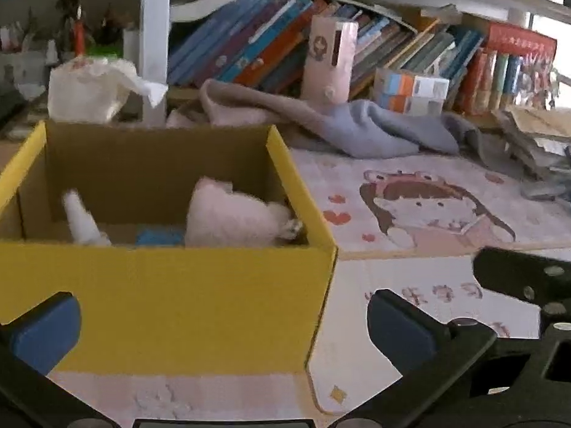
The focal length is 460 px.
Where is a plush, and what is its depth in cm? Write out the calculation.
Location: (223, 216)
Edges: (187, 212), (291, 212)
Apparent span = 291 − 187 = 104 px
Physical span ≈ 8.0 cm
Depth = focal length × physical span ÷ apparent span = 460 × 8.0 ÷ 104 = 35.4 cm
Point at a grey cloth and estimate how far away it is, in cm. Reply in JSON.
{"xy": [363, 130], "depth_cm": 70.5}
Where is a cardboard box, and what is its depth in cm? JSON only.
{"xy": [161, 311], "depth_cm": 28.3}
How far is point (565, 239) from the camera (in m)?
0.527
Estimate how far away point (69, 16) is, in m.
0.903
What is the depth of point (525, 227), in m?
0.552
